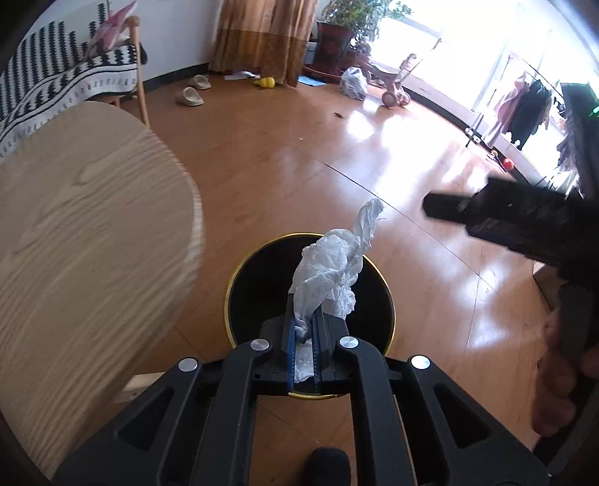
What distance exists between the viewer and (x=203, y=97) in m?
1.157

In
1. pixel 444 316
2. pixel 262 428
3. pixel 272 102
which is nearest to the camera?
pixel 262 428

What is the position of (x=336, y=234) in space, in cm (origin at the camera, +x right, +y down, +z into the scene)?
(2.2, -0.5, 13.6)

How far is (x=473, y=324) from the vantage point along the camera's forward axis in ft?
1.965

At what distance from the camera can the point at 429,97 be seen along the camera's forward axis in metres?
2.051

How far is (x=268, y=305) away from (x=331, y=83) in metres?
2.040

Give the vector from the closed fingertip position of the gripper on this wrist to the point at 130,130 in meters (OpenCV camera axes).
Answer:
(-0.169, -0.147, 0.032)

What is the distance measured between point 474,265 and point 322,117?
3.643 feet

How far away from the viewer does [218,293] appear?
0.529 meters

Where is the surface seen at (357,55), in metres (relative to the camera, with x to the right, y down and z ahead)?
(0.548, -1.777, 1.583)

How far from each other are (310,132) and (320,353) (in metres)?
1.146

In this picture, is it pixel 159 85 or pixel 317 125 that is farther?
pixel 159 85

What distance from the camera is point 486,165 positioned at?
157.8cm

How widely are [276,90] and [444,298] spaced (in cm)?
158.9

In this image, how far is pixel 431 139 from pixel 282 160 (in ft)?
4.403

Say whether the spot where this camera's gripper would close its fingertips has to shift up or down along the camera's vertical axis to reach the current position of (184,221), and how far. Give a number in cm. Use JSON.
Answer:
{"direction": "up", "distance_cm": 4.7}

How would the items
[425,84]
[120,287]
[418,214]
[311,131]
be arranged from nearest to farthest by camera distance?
[120,287]
[418,214]
[311,131]
[425,84]

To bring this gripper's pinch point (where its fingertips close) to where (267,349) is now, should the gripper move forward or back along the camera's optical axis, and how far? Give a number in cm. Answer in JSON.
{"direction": "back", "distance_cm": 5.9}

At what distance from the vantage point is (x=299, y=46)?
1170mm

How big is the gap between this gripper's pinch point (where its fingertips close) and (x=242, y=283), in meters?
0.216

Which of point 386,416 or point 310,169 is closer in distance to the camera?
point 386,416

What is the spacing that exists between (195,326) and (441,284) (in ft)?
2.486

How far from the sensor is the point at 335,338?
81 millimetres

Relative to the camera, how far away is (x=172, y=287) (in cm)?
9.6

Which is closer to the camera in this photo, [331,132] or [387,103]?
[331,132]

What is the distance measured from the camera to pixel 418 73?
1.942m

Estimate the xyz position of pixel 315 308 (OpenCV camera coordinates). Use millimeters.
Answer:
(7, 30, 103)
